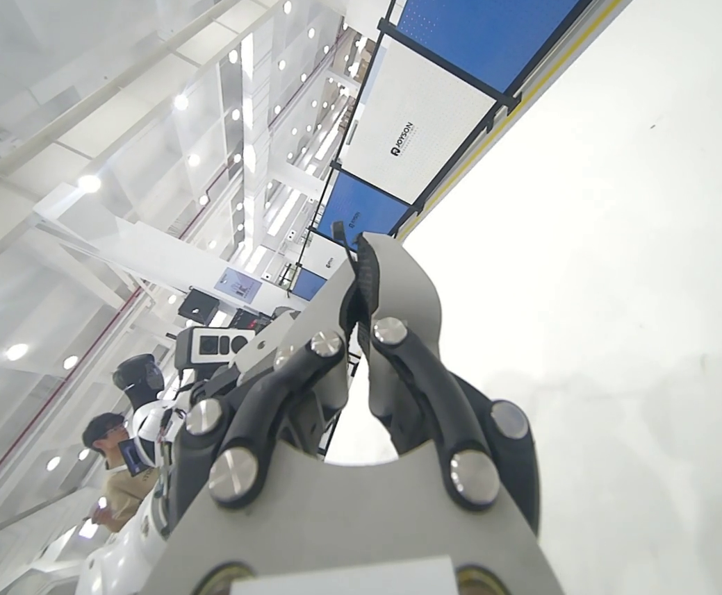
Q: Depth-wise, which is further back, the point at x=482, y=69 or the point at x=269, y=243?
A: The point at x=269, y=243.
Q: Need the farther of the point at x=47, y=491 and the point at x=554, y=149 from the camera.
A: The point at x=47, y=491.
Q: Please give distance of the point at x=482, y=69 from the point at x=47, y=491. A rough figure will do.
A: 36 feet.
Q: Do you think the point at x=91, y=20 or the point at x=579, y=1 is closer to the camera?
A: The point at x=579, y=1.
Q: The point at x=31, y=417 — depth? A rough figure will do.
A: 21 feet.
